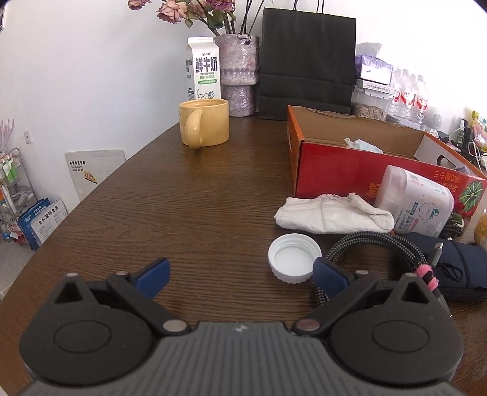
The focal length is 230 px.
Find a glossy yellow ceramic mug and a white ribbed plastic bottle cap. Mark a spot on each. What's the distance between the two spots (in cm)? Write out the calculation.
Glossy yellow ceramic mug: pixel (203, 118), depth ≈ 37.0 cm
White ribbed plastic bottle cap: pixel (293, 253), depth ≈ 17.0 cm
Offset in the image plane ≈ 21.2 cm
Depth offset = 37.0 − 17.0 = 20.0 cm
Straight-line distance = √(offset in the image plane² + depth offset²) = √(21.2² + 20.0²) = 29.1 cm
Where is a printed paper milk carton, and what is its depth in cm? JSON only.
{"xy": [201, 51], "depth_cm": 46.1}
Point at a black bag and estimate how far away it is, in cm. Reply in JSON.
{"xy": [308, 50], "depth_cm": 47.4}
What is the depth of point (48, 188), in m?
1.051
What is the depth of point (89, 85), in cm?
68.5
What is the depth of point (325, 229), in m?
0.184
